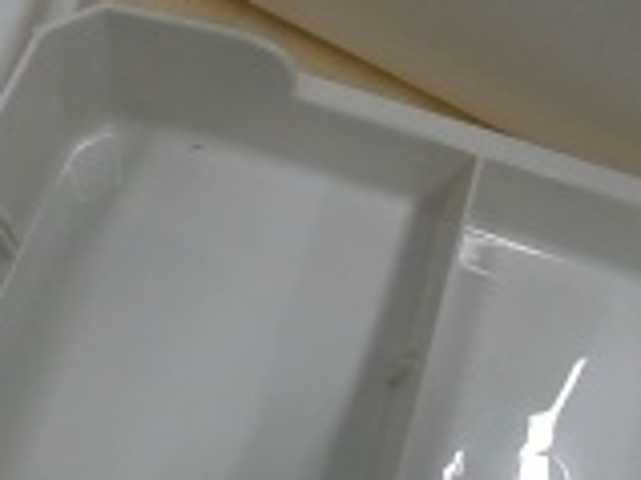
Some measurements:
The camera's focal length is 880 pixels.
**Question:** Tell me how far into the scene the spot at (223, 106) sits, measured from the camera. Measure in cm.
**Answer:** 17.3 cm.

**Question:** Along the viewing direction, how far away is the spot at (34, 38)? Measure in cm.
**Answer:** 15.1 cm.

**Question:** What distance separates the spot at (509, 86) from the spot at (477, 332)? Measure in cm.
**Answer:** 4.9 cm.

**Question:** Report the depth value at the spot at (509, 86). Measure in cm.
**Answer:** 18.0 cm.

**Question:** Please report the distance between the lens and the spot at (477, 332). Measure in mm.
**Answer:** 179 mm.

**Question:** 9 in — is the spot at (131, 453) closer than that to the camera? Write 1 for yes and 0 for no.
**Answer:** 1

